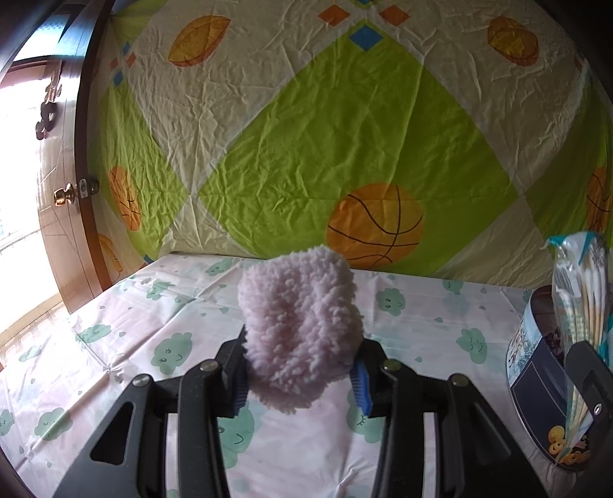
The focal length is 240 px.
Q: How far back from the lens is the surface at x=398, y=448, in meters?
A: about 0.043 m
Q: Work out how far the fluffy lilac sock at x=300, y=325 is from the camera's viewpoint. (in meters)
A: about 0.092 m
Q: Can you tell me which is farther away, the surface at x=328, y=276 or the surface at x=143, y=245?
A: the surface at x=143, y=245
Q: What's the camera-distance offset of the surface at x=131, y=110 beyond the surface at x=463, y=382, in meters?
A: about 0.277 m
Q: Please report the distance between the lens and the pale cloth at x=115, y=344. (in meters)
A: about 0.215 m
Q: In this picture, how far from the camera is the surface at x=326, y=125, in meters?
A: about 0.280 m
Q: How far is the surface at x=261, y=370 from me, looking through this camera, in meters?
A: about 0.082 m
